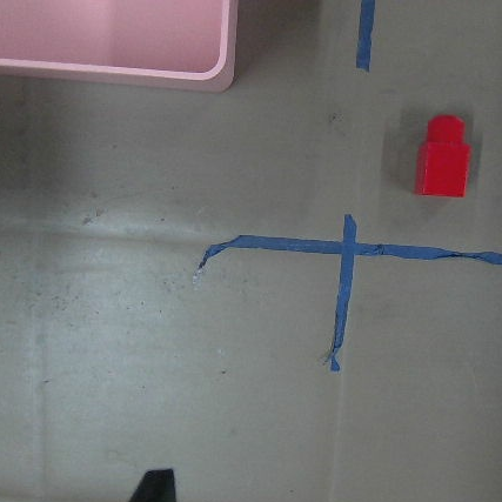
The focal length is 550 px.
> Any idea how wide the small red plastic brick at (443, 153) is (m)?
0.035 m or so.
